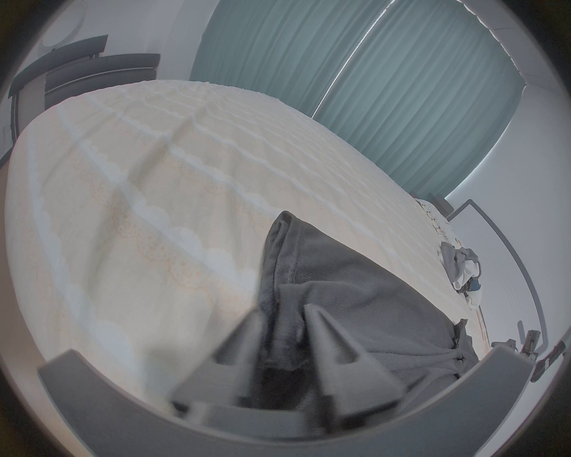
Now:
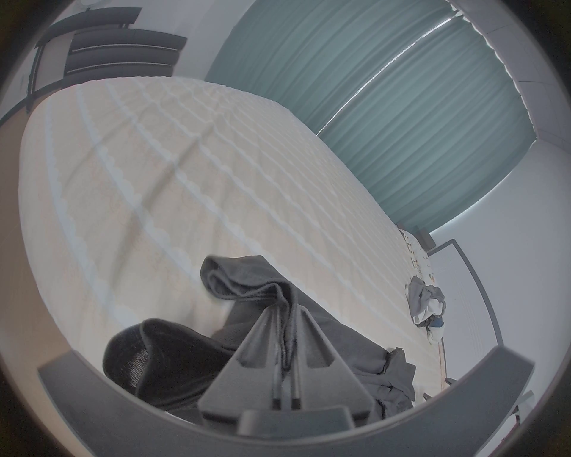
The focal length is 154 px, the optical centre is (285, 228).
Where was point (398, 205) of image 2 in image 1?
[408, 174]
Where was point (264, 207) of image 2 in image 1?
[283, 175]
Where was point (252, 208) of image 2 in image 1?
[269, 176]
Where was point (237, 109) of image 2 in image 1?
[227, 98]
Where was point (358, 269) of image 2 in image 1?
[396, 236]
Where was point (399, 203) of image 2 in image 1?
[408, 172]
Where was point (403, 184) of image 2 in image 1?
[408, 152]
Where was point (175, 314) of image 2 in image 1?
[186, 324]
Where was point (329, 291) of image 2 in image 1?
[379, 262]
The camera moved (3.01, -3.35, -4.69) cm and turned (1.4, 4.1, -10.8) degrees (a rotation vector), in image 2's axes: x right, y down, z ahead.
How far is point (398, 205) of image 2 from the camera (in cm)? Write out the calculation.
In image 1: (408, 174)
Lens distortion: too large to triangulate
Depth ≈ 146.6 cm
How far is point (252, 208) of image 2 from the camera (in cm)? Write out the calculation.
In image 1: (269, 176)
Lens distortion: small
With the camera's turn undone = (269, 176) rotated by (-1.4, -4.1, 10.8) degrees = (268, 177)
Shift in y = 177 - 208 = -31 px
Pixels from centre = 177 - 228 = -51 px
Depth = (focal length × move down - pixels from centre × move ahead) / shift = (154 × (-3.35) - (-51) × (-4.69)) / (-31) = (-515.9 - 239.19) / (-31) = -755.09 / (-31) = 24.4 cm
